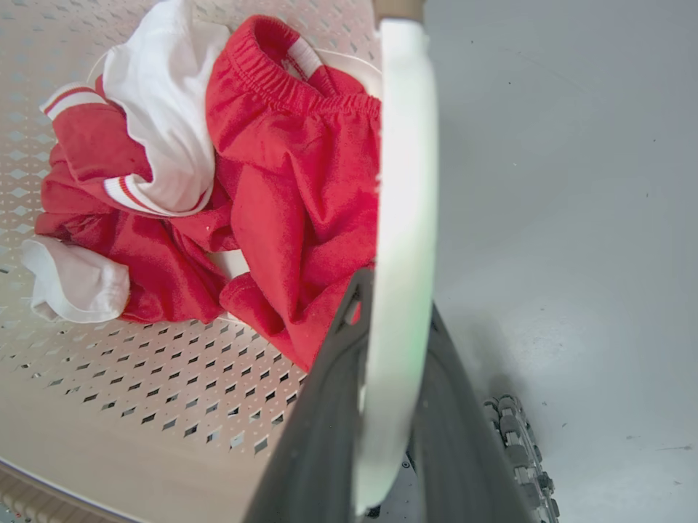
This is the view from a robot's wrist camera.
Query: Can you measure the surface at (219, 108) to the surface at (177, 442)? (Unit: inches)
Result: 7.2 in
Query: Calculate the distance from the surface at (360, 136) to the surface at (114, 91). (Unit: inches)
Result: 5.8 in
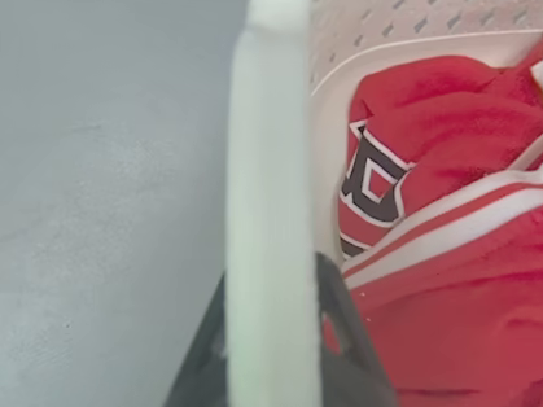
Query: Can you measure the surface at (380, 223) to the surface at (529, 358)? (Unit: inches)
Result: 2.8 in
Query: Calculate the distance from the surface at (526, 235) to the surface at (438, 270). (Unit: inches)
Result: 1.2 in
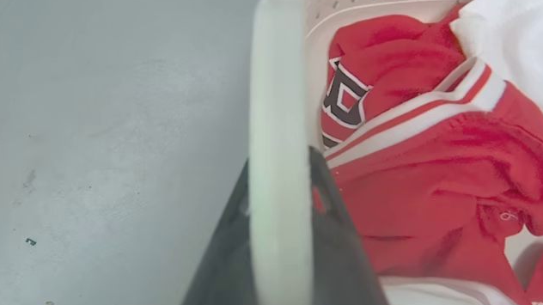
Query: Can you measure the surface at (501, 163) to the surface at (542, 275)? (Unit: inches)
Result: 3.6 in
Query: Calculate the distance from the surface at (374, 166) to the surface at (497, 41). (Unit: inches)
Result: 4.1 in
